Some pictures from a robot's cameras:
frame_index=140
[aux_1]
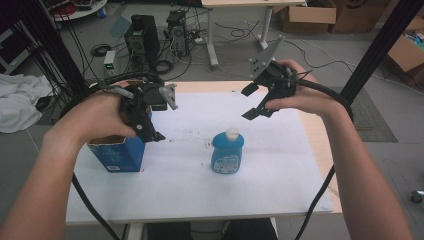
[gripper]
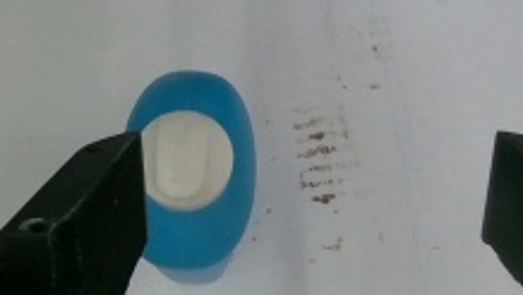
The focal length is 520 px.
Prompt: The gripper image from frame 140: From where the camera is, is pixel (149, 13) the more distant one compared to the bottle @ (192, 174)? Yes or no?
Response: yes

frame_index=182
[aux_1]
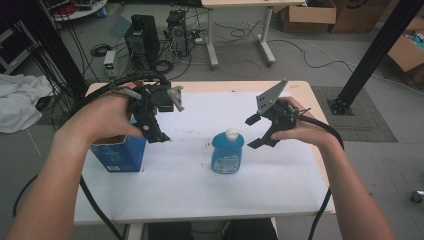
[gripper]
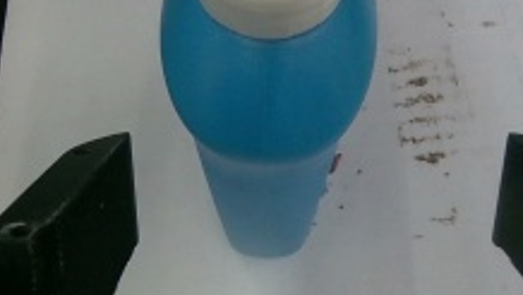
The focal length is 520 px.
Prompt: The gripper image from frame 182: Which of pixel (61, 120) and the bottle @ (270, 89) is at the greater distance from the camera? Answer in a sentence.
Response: Looking at pixel (61, 120) and the bottle @ (270, 89), the one further back is pixel (61, 120).

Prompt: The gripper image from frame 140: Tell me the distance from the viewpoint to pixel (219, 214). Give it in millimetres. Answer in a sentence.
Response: In camera coordinates, pixel (219, 214) has a depth of 185 mm.

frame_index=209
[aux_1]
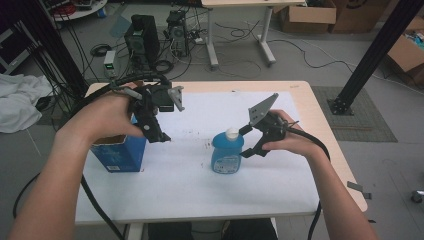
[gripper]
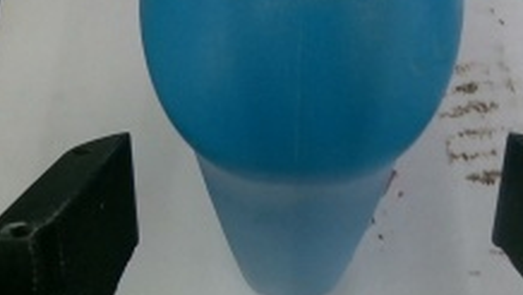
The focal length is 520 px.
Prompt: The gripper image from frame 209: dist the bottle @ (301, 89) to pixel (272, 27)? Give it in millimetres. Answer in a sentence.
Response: Going straight from the bottle @ (301, 89) to pixel (272, 27) covers 9 mm.

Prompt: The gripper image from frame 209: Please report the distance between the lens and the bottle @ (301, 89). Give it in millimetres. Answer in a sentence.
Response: The distance from the camera to the bottle @ (301, 89) is 69 mm.

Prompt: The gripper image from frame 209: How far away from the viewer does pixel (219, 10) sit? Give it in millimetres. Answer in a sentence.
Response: Relative to the camera, pixel (219, 10) sits at a depth of 67 mm.

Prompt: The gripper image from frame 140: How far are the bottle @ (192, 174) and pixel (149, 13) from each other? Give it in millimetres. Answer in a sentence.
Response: The bottle @ (192, 174) and pixel (149, 13) sit about 261 mm from each other.

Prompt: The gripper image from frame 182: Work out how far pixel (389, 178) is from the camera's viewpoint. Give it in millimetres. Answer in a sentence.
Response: The depth at pixel (389, 178) is 275 mm.

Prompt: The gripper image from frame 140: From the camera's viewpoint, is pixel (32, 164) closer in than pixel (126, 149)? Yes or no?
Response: no

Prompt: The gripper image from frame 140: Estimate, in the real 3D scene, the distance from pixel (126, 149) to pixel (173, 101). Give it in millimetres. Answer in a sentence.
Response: From pixel (126, 149) to pixel (173, 101) it is 116 mm.

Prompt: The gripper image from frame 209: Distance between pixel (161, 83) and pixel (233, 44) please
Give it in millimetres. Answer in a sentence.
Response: The distance separating pixel (161, 83) and pixel (233, 44) is roughly 15 mm.

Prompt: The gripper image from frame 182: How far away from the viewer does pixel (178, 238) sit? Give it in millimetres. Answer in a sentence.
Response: The picture puts pixel (178, 238) at a depth of 266 mm.

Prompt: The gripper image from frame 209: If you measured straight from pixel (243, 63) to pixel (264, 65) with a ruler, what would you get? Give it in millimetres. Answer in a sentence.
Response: Pixel (243, 63) and pixel (264, 65) sit about 3 mm from each other.

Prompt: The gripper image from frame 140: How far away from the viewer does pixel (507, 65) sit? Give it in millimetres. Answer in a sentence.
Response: The picture puts pixel (507, 65) at a depth of 408 mm.

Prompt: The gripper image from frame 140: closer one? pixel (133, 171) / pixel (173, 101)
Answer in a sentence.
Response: Of pixel (173, 101) and pixel (133, 171), the one nearer the lens is pixel (133, 171).

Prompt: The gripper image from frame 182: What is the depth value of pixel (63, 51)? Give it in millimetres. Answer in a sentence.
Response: From the lens, pixel (63, 51) is about 303 mm away.

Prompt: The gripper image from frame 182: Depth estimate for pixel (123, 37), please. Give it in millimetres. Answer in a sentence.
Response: The picture puts pixel (123, 37) at a depth of 305 mm.

